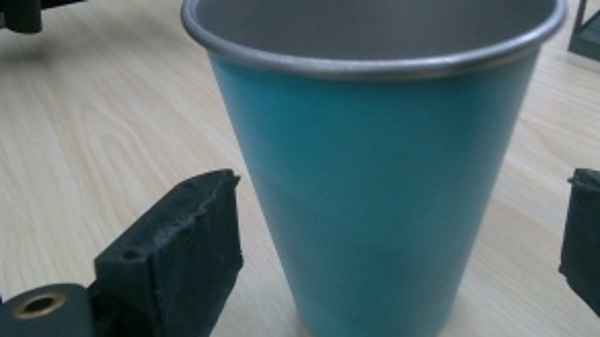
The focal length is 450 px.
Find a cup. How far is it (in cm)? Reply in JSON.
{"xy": [379, 153], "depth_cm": 9.0}
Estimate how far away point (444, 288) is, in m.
0.136
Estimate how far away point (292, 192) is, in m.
0.104
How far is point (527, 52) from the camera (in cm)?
8.6
